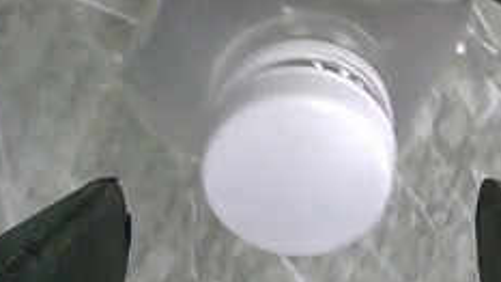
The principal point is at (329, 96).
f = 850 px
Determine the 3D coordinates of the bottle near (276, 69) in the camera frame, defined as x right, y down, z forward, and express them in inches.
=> (-0.4, -0.2, 6.8)
